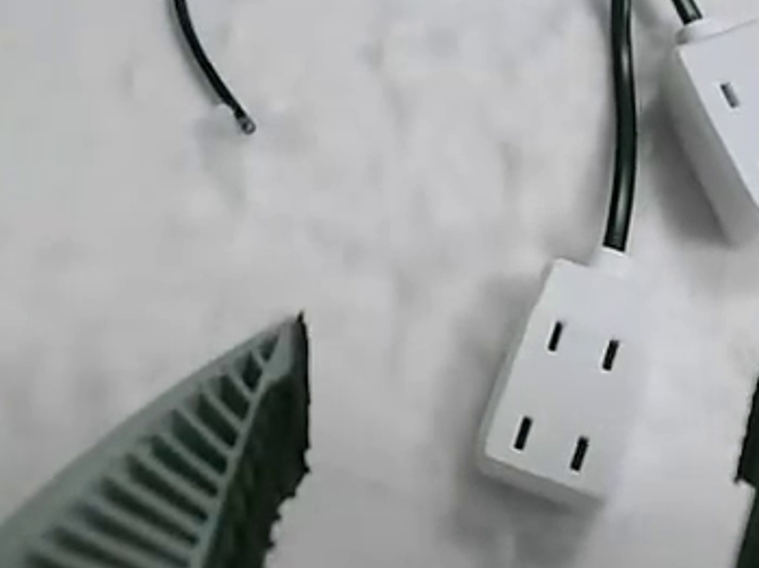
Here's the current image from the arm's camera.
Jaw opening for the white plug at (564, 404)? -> 1.0 inches
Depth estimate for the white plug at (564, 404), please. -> 7.5 inches
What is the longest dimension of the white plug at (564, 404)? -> 2.0 inches
